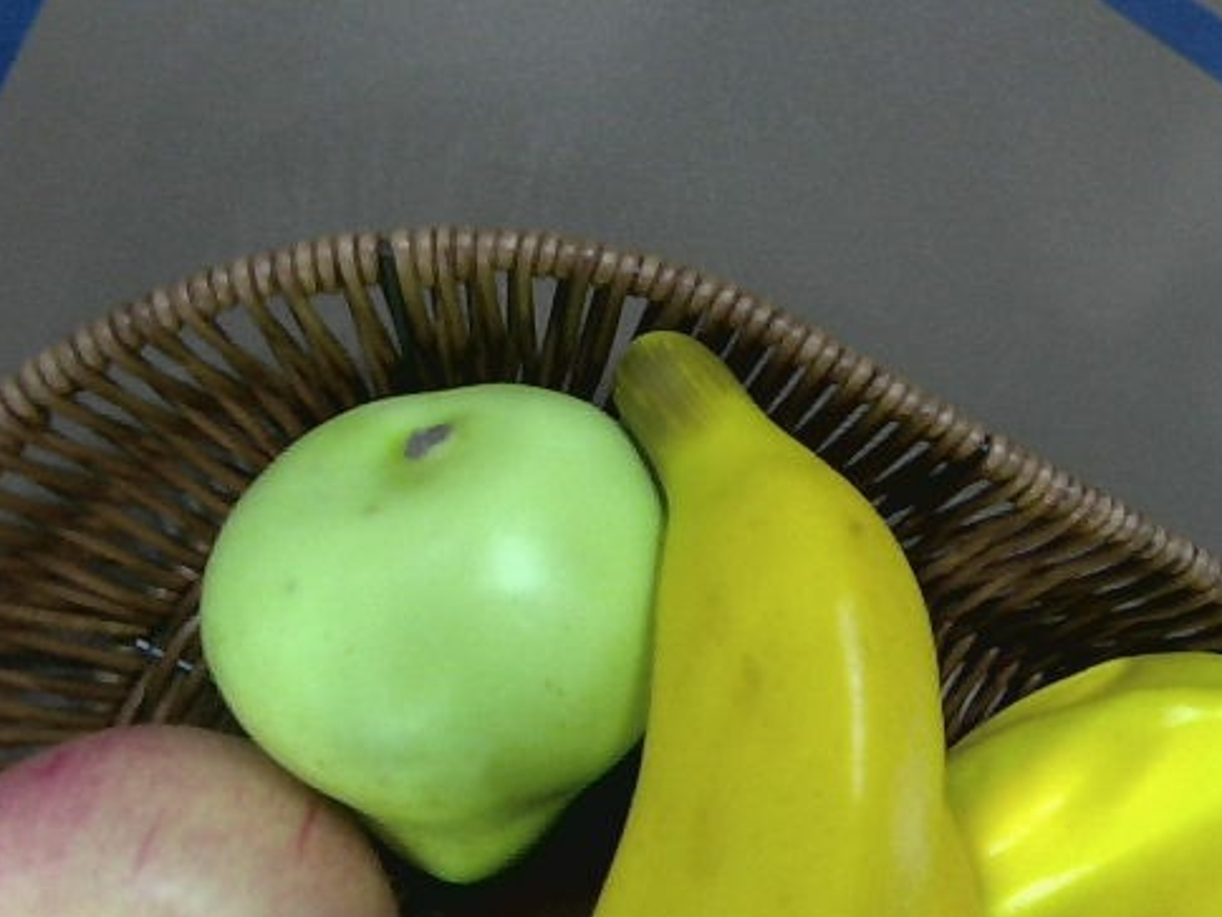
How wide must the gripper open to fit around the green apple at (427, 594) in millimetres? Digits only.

68

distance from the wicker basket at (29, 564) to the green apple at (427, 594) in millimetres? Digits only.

85

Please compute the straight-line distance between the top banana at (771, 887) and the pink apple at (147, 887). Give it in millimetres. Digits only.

90

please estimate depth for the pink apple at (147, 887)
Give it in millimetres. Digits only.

161

